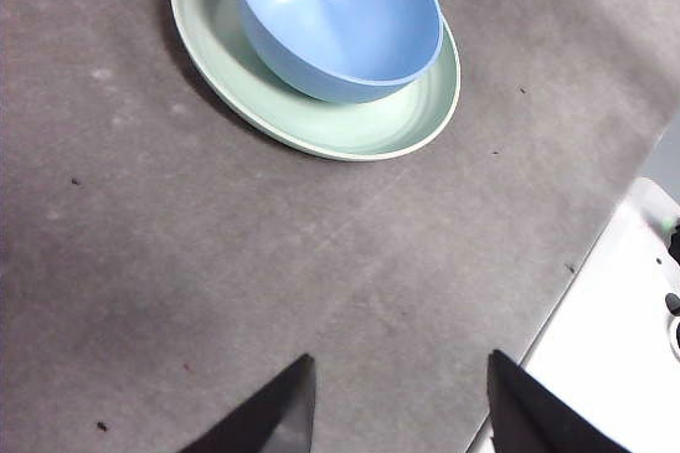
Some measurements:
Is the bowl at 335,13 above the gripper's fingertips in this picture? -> yes
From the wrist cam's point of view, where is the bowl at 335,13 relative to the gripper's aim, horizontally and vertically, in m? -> left by 0.05m, up by 0.08m
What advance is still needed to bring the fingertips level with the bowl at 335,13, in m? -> 0.34m
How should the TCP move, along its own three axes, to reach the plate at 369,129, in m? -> left by 0.02m, up by 0.00m, forward by 0.28m
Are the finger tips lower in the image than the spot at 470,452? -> no
